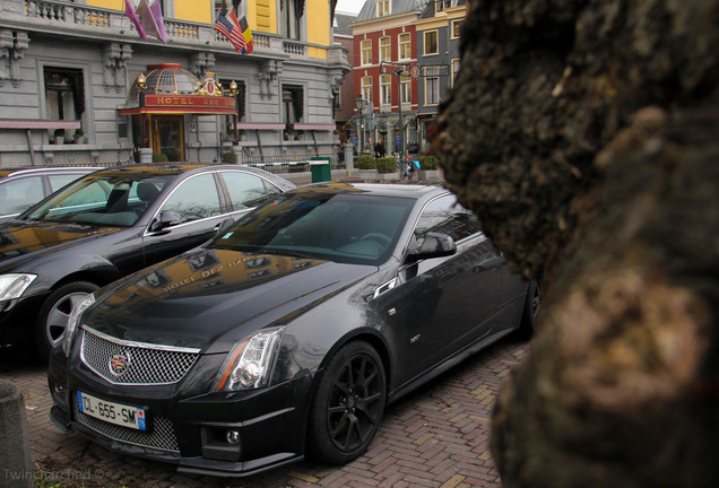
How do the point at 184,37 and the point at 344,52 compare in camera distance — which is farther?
the point at 344,52

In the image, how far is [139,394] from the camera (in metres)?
3.53

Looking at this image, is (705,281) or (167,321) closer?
(705,281)

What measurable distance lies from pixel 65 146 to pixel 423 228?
22531mm

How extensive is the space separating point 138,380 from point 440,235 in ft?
7.23

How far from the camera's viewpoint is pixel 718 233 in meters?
0.76

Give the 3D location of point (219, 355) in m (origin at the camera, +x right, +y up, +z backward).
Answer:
(-0.73, -0.59, -3.42)

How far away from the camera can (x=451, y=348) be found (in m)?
4.93

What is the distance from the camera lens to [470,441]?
4.25m

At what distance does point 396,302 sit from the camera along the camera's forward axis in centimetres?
429

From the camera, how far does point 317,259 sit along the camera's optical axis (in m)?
4.54

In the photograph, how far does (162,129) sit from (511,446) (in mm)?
28663

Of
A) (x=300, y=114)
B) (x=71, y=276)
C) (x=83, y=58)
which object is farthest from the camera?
(x=300, y=114)

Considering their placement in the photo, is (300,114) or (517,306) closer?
(517,306)

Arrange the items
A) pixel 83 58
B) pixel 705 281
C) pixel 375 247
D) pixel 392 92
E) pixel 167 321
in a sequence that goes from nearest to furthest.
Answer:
pixel 705 281, pixel 167 321, pixel 375 247, pixel 83 58, pixel 392 92

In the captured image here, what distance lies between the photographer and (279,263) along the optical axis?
14.7 feet

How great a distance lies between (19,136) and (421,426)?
75.6 ft

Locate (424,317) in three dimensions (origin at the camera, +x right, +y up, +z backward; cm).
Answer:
(45, -52, -454)

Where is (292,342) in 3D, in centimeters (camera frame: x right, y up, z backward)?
(-37, -54, -354)

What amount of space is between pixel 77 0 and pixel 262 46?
29.5 feet

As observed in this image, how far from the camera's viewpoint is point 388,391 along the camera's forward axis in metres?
4.29

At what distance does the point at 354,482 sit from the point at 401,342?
98cm

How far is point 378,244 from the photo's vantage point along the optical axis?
183 inches
